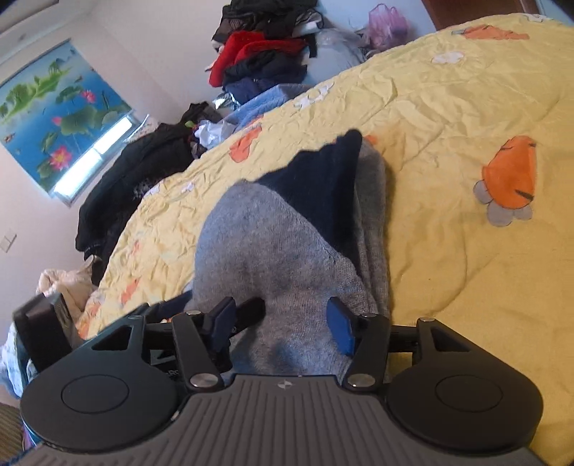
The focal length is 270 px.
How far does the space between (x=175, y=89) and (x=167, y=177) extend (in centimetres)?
234.9

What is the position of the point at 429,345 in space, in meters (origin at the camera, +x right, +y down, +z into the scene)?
(0.044, 0.032, 0.069)

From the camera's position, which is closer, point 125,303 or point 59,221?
point 125,303

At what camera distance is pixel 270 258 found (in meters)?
0.198

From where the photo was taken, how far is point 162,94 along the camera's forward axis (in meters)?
2.479

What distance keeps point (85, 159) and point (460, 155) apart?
8.534 ft

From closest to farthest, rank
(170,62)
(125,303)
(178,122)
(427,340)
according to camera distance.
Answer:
(427,340) < (125,303) < (170,62) < (178,122)

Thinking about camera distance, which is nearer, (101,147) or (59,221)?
(59,221)

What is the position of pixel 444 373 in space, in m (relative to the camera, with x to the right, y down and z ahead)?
(0.042, 0.035, 0.054)

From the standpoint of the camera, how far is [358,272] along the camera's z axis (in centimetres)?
14.9

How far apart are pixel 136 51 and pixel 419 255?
10.964ft

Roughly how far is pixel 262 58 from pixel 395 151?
1.544 meters

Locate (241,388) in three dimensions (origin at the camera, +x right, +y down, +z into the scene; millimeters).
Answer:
(-10, 35, 56)

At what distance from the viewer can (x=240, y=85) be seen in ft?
4.858

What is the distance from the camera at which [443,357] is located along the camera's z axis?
6.1cm

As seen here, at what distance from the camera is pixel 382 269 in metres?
0.164

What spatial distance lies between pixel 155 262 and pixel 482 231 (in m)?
0.488

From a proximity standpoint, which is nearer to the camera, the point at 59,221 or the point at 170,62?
the point at 59,221

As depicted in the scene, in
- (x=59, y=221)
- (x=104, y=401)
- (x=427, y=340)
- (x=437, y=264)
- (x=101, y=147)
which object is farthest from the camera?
(x=101, y=147)

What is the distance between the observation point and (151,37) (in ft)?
6.337

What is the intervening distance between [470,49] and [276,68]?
1.386 meters

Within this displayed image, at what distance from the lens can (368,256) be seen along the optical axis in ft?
0.541

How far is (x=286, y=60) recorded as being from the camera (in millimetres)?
1392
